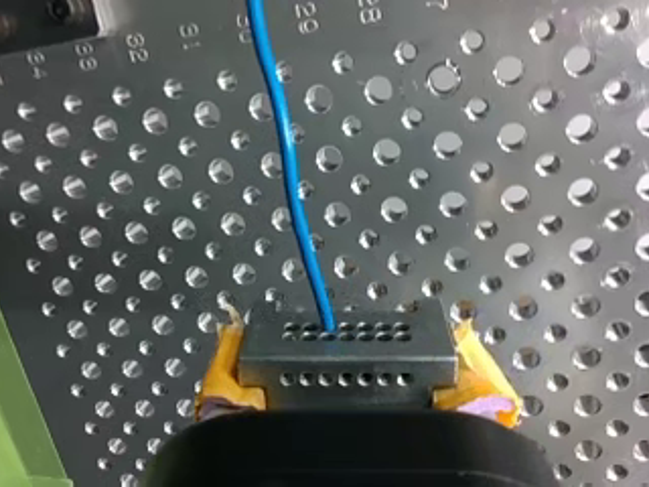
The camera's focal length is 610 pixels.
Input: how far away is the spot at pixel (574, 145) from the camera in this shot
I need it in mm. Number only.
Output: 189
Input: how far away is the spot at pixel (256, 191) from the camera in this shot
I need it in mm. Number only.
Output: 222
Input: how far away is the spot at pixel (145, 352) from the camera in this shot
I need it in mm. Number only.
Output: 257
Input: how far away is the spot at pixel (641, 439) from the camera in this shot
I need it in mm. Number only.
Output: 219
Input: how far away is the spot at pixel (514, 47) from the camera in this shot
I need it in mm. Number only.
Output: 184
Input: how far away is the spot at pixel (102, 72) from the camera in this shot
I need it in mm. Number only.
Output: 216
